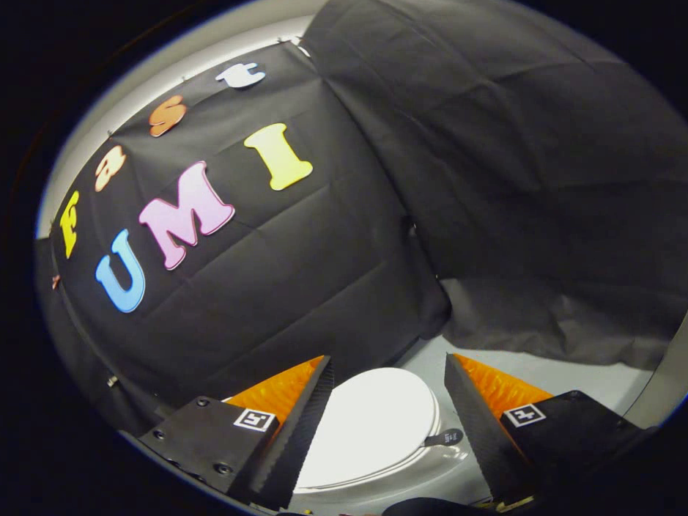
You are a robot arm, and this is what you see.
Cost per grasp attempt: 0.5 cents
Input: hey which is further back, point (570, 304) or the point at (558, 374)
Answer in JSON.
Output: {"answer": "point (570, 304)"}
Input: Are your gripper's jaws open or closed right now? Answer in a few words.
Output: They are open.
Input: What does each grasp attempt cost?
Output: Each grasp attempt costs 0.5 cents.
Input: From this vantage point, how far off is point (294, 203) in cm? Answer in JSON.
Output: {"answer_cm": 79.1}
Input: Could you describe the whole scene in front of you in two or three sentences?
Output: A black cloth backdrop hangs behind a pale surface, with colourful letters on it spelling 'Fast UMI'. In the foreground, my two black and orange gripper fingers sit on either side of a rounded white object. The view is a wide, round fisheye image with dark corners.
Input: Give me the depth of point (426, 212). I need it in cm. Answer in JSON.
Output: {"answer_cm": 82.3}
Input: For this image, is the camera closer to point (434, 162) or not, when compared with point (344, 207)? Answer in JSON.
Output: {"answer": true}
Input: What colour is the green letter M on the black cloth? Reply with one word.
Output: Pink
